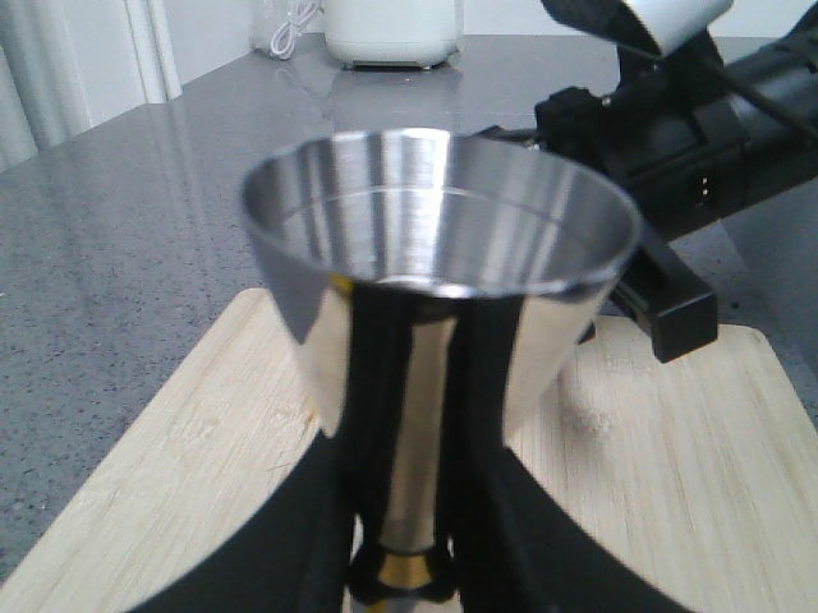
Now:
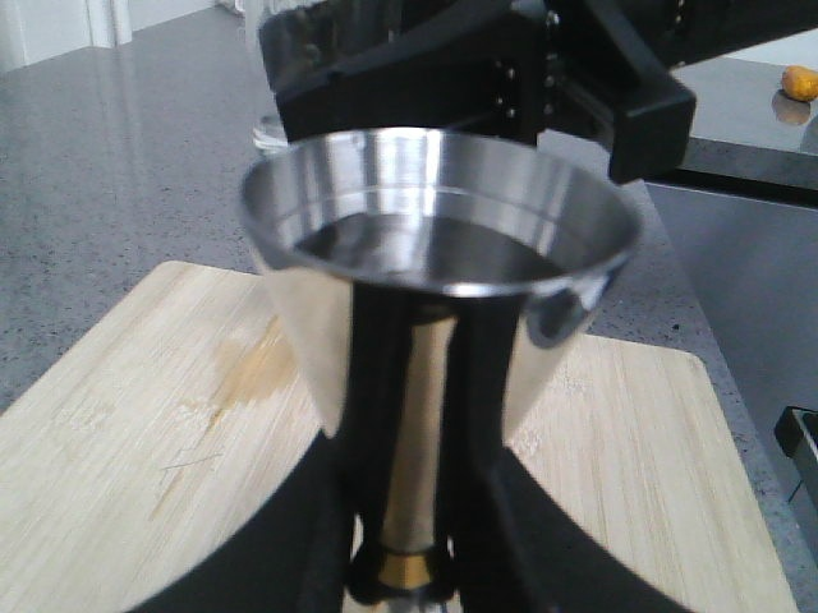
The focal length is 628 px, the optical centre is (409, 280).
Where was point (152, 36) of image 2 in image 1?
[200, 87]
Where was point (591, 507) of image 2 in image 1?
[668, 476]
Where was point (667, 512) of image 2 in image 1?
[743, 476]
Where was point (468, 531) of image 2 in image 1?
on the gripper
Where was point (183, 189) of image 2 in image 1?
hidden
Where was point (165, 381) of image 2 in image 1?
[260, 394]
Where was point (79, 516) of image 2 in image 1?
[204, 514]
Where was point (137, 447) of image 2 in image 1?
[244, 453]
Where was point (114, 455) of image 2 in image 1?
[225, 461]
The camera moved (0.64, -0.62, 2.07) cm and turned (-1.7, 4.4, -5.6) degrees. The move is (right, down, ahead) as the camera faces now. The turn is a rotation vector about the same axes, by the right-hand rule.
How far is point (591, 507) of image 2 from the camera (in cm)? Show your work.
Same point in image 1: (668, 476)
Lens distortion: small
Corrected for the turn = (668, 476) rotated by (1.7, -4.4, 5.6) degrees = (593, 472)
Disparity in y = 472 - 507 = -35 px
Pixels from centre = 472 - 280 = 192 px
Depth = (focal length * move down - pixels from centre * move ahead) / disparity = (628 * (-0.62) - 192 * 2.07) / (-35) = (-389.36 - 397.44) / (-35) = -786.8 / (-35) = 22.5 cm
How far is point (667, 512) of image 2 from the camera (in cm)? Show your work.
Same point in image 1: (743, 476)
Lens distortion: small
Corrected for the turn = (743, 476) rotated by (1.7, -4.4, 5.6) degrees = (662, 477)
Disparity in y = 477 - 512 = -35 px
Pixels from centre = 477 - 280 = 197 px
Depth = (focal length * move down - pixels from centre * move ahead) / disparity = (628 * (-0.62) - 197 * 2.07) / (-35) = (-389.36 - 407.79) / (-35) = -797.15 / (-35) = 22.8 cm
